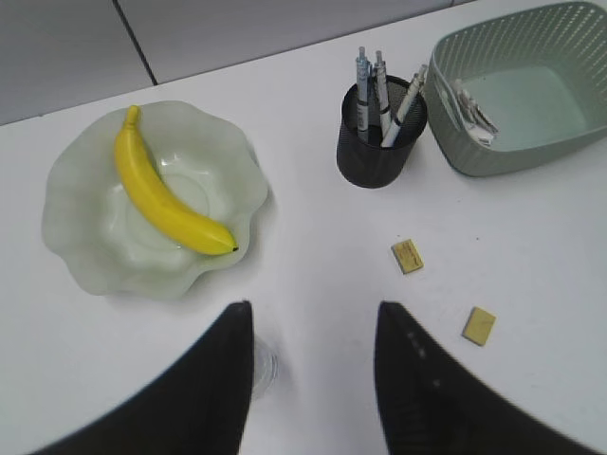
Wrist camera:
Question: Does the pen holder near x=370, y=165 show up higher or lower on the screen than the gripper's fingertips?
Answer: higher

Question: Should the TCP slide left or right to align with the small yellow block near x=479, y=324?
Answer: right

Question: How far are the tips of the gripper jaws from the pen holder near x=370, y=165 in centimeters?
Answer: 36.7 centimeters

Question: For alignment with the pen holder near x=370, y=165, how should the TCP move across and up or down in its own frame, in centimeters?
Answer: 6.2 centimeters right, 5.1 centimeters down

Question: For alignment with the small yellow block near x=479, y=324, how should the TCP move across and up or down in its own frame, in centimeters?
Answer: 16.8 centimeters right, 19.5 centimeters down

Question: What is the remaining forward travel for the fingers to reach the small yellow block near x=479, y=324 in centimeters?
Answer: 29.2 centimeters

